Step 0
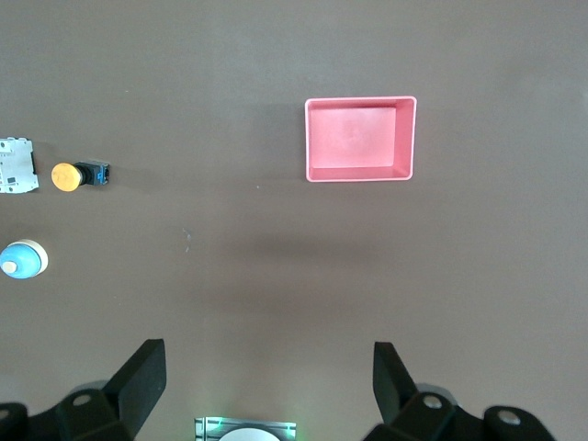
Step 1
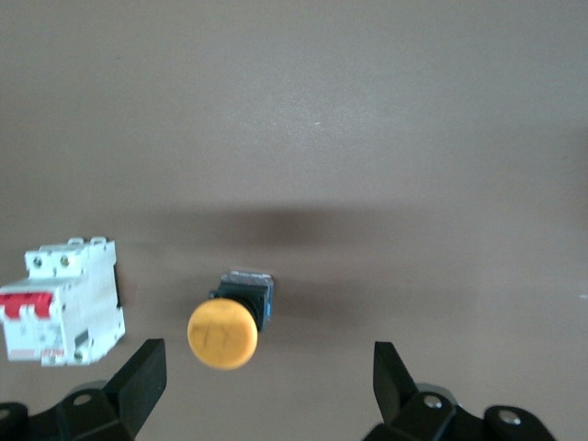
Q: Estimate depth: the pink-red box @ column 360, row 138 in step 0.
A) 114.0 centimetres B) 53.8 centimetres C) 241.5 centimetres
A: B
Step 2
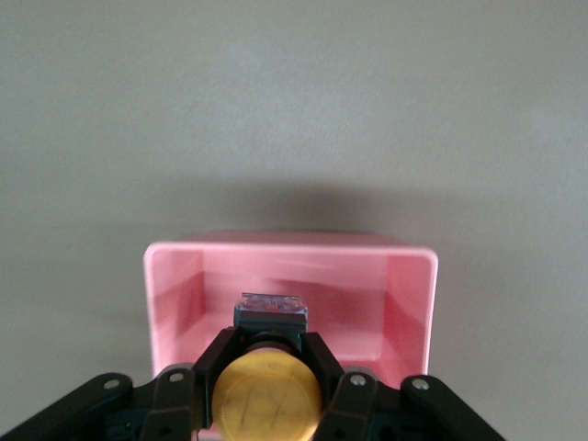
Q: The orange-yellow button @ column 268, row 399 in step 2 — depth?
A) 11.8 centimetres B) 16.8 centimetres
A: A
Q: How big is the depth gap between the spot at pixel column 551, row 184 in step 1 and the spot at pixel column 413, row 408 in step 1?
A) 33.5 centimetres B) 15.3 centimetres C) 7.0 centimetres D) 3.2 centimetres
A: B
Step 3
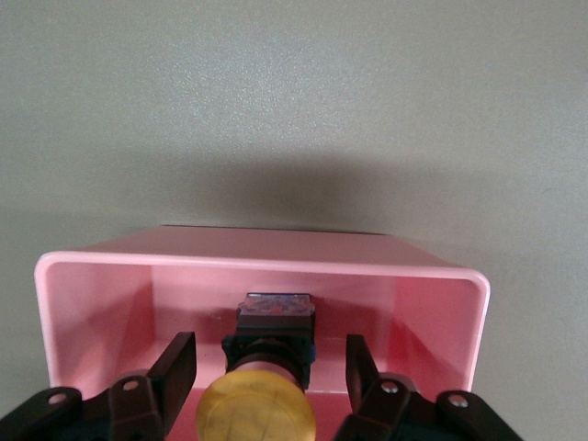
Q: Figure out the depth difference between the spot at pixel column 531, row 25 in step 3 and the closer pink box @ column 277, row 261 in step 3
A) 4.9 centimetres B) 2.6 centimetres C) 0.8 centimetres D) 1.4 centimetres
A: A
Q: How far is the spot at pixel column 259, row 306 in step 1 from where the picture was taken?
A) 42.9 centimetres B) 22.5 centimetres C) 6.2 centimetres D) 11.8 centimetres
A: B
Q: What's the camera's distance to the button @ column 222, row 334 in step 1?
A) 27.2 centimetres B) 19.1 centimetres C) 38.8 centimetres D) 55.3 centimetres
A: B
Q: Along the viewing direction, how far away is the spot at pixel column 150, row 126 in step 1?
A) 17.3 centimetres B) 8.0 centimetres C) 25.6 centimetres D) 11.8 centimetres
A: C
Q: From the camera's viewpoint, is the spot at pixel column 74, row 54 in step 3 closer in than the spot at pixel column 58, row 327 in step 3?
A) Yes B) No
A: B
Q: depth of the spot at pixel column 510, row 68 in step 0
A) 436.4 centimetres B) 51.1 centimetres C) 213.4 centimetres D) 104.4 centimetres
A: B
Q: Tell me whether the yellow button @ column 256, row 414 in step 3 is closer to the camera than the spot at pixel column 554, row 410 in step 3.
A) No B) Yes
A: B
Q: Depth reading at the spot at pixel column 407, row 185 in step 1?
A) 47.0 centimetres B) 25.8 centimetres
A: B
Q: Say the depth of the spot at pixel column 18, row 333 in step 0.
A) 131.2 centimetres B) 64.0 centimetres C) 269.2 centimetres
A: B
